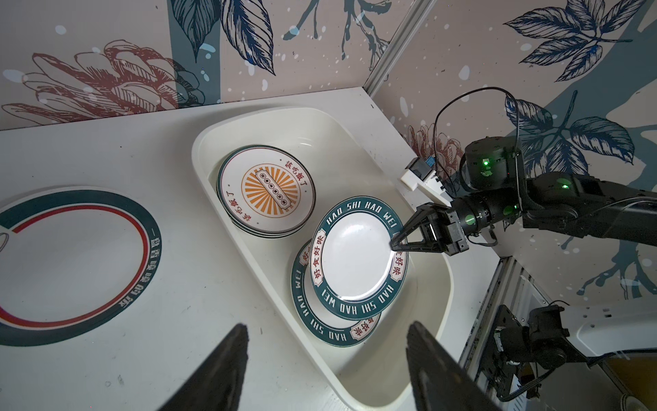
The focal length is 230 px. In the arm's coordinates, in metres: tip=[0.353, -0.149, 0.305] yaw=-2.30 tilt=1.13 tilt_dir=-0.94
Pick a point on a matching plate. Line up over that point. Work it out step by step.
Matching plate: pixel (320, 320)
Where the gripper would land: (236, 366)
Gap right in the image ≈ 0.116 m
Gap up in the image ≈ 0.057 m
Image right, in the arm's axes = (cos(yaw), sin(yaw)) = (cos(-2.30), sin(-2.30)) = (-0.666, -0.746)
Image up, in the arm's axes = (-sin(yaw), cos(yaw)) = (0.746, -0.666)
Move = gap right × image right + gap up × image up = 0.116 × (-0.666, -0.746) + 0.057 × (0.746, -0.666) = (-0.035, -0.124) m
Target = tip + move = (0.353, -0.149) + (-0.035, -0.124) = (0.318, -0.273) m
Distance to move = √((-0.035)² + (-0.124)²) = 0.129 m
Lined up before the move (within 0.02 m)? 0.129 ≥ 0.02, so no
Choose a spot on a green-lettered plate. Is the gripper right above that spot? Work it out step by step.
Green-lettered plate: pixel (355, 256)
Where the gripper would land: (236, 366)
Gap right in the image ≈ 0.146 m
Gap up in the image ≈ 0.136 m
Image right, in the arm's axes = (cos(yaw), sin(yaw)) = (cos(-2.30), sin(-2.30)) = (-0.666, -0.746)
Image up, in the arm's axes = (-sin(yaw), cos(yaw)) = (0.746, -0.666)
Move = gap right × image right + gap up × image up = 0.146 × (-0.666, -0.746) + 0.136 × (0.746, -0.666) = (0.004, -0.199) m
Target = tip + move = (0.353, -0.149) + (0.004, -0.199) = (0.357, -0.348) m
Distance to move = √(0.004² + (-0.199)²) = 0.199 m
Lined up (within 0.02 m)? 0.199 ≥ 0.02, so no
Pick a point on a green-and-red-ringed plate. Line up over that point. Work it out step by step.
Green-and-red-ringed plate: pixel (71, 256)
Where the gripper would land: (236, 366)
Gap right in the image ≈ -0.219 m
Gap up in the image ≈ 0.104 m
Image right, in the arm's axes = (cos(yaw), sin(yaw)) = (cos(-2.30), sin(-2.30)) = (-0.666, -0.746)
Image up, in the arm's axes = (-sin(yaw), cos(yaw)) = (0.746, -0.666)
Move = gap right × image right + gap up × image up = -0.219 × (-0.666, -0.746) + 0.104 × (0.746, -0.666) = (0.223, 0.094) m
Target = tip + move = (0.353, -0.149) + (0.223, 0.094) = (0.576, -0.055) m
Distance to move = √(0.223² + 0.094²) = 0.242 m
Lined up before the move (within 0.02 m)? 0.242 ≥ 0.02, so no
